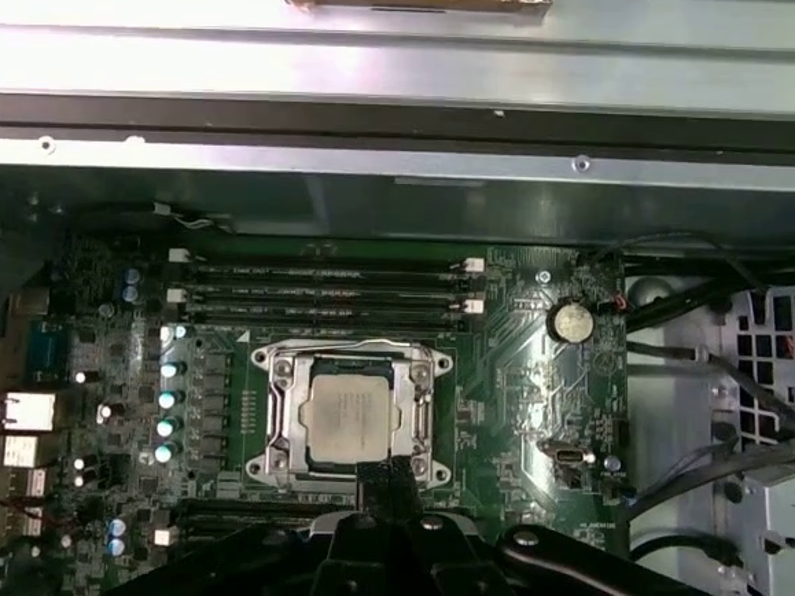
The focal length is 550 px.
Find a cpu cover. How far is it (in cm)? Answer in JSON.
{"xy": [280, 411], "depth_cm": 27.1}
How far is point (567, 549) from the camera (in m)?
0.103
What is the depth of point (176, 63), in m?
0.319
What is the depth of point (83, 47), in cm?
31.9
